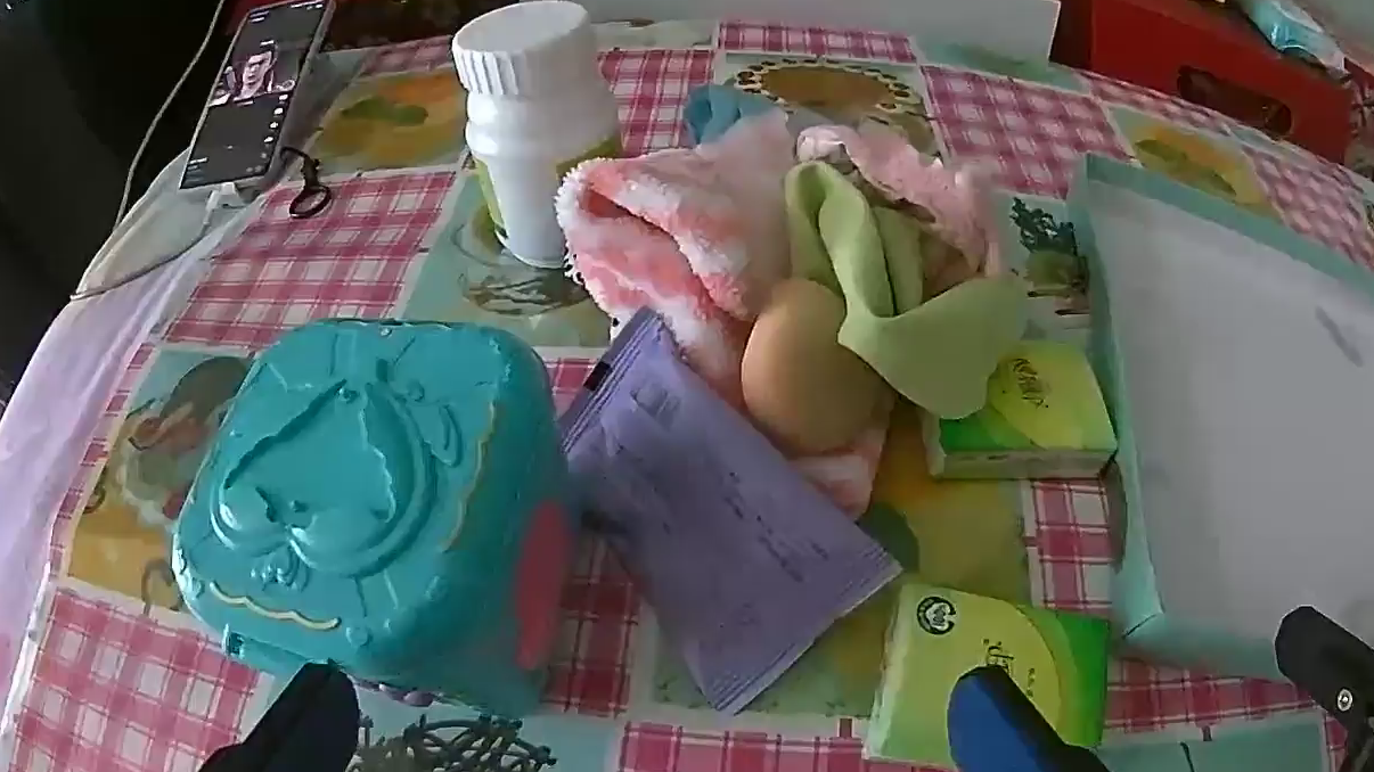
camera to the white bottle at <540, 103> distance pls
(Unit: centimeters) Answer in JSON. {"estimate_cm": 21.4}
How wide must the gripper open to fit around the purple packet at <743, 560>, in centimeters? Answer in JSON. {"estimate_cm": 5.4}
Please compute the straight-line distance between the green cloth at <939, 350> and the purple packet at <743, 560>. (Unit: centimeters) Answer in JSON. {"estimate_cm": 7.6}
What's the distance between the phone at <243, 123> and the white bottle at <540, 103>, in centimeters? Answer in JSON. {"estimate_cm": 26.9}
